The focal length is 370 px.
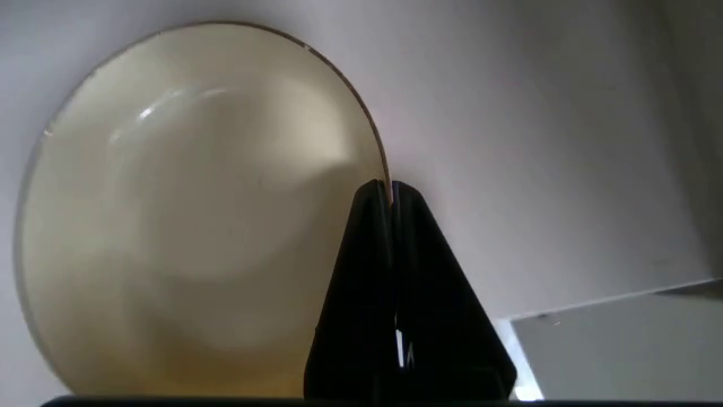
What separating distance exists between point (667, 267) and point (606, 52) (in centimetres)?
9.8

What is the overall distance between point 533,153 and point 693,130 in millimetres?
70

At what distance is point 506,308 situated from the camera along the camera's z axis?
0.524 ft

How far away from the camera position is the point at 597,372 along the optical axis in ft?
0.904

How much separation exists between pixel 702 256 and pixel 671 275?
15 mm

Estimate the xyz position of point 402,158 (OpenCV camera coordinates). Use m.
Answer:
(0.019, -0.020, 0.166)

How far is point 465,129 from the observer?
0.165 m

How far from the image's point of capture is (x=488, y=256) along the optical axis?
0.528 ft

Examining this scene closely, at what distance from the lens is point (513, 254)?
0.160 metres

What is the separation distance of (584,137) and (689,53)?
5.7 cm

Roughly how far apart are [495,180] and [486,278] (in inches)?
1.70

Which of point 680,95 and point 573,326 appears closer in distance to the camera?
point 680,95

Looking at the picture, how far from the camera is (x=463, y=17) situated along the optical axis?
16.7 centimetres

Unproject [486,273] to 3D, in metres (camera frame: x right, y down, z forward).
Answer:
(0.055, 0.031, 0.161)

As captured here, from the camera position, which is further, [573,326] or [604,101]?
[573,326]

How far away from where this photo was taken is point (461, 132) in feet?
0.541

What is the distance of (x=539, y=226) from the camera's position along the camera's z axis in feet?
0.526

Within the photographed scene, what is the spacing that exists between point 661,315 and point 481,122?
13.9cm

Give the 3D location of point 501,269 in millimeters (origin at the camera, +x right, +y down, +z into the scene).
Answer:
(61, 29, 160)

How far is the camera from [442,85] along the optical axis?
0.168m
